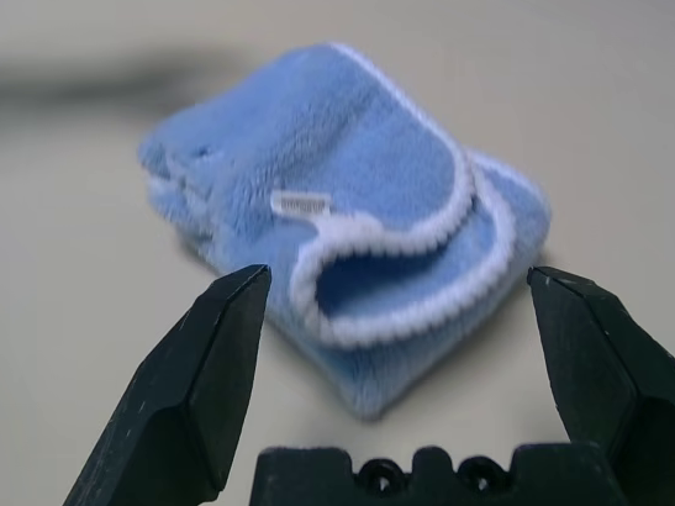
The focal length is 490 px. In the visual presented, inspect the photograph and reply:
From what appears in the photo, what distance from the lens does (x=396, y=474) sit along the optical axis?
64 millimetres

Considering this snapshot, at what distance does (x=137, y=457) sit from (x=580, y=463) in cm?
6.0

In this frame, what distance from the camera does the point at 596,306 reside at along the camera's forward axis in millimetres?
93

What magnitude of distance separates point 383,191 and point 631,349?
4.45 inches

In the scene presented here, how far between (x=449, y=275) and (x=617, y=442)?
0.295 ft

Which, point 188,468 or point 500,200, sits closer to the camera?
point 188,468

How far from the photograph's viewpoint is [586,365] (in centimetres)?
9.1

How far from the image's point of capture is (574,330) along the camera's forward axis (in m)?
0.096

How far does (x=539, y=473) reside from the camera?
61 millimetres

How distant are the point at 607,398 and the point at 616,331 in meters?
0.012

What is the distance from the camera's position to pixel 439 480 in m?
0.061

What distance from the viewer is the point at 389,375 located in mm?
163

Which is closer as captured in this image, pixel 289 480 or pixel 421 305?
pixel 289 480

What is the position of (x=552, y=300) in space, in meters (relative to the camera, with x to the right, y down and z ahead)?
(0.048, 0.011, 0.107)

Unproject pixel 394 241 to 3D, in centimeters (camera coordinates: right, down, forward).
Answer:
(1.9, -0.4, 15.9)

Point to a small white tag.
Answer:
(302, 205)

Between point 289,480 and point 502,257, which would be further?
point 502,257

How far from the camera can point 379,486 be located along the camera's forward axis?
6.5cm
